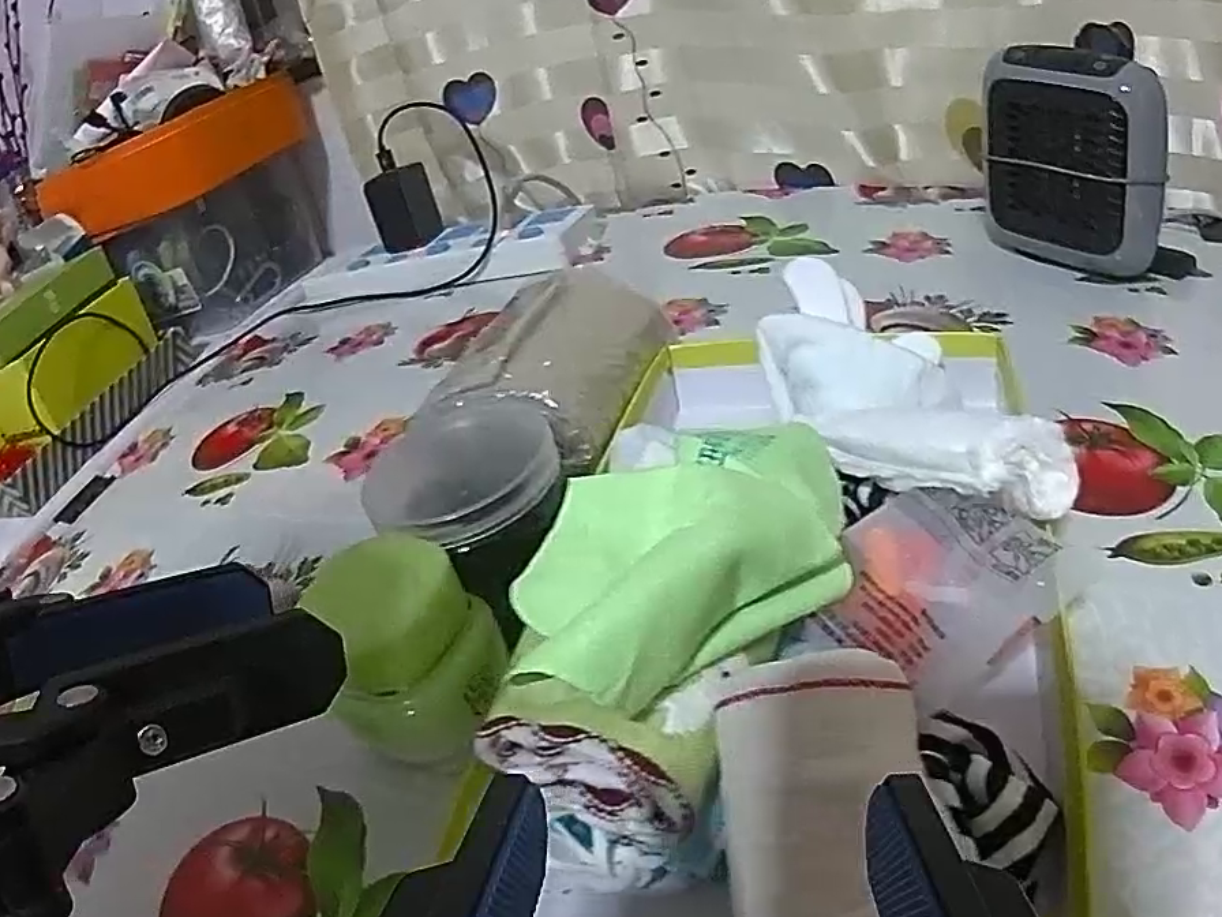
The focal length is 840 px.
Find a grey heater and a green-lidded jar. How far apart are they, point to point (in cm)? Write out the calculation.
Grey heater: pixel (1071, 122), depth: about 38.1 cm
Green-lidded jar: pixel (427, 651), depth: about 22.5 cm
Difference across the image: about 39.5 cm
Depth difference = 38.1 - 22.5 = 15.6 cm
Straight-line distance = sqrt(difference across the image^2 + depth difference^2) = sqrt(39.5^2 + 15.6^2) = 42.5 cm
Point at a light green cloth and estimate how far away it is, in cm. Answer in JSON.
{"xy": [662, 572], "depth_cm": 17.7}
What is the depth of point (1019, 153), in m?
0.42
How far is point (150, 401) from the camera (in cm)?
59.3
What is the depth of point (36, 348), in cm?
50.3
